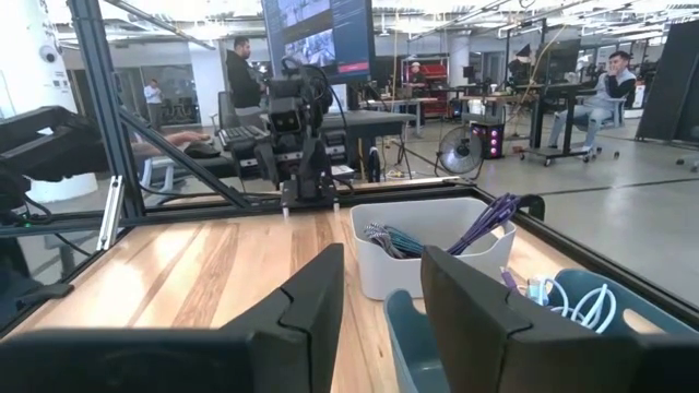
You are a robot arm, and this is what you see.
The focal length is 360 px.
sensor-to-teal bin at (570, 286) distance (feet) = 1.0
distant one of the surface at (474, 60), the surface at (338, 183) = surface at (474, 60)
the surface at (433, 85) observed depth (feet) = 15.8
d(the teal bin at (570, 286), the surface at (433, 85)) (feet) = 16.0
